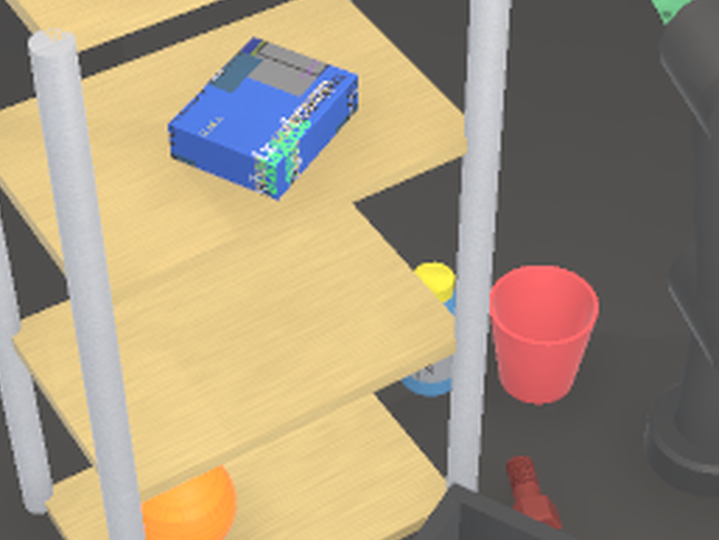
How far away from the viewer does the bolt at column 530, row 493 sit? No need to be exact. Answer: 131 centimeters.
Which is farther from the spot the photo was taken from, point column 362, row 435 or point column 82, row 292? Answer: Point column 362, row 435.
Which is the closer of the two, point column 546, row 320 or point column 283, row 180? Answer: Point column 283, row 180.
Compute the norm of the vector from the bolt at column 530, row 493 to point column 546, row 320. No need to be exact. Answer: 16 centimeters.
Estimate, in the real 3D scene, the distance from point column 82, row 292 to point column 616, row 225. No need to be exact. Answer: 67 centimeters.
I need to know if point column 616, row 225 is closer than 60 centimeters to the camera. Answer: Nope.
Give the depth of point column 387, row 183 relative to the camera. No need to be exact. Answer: 106 centimeters.
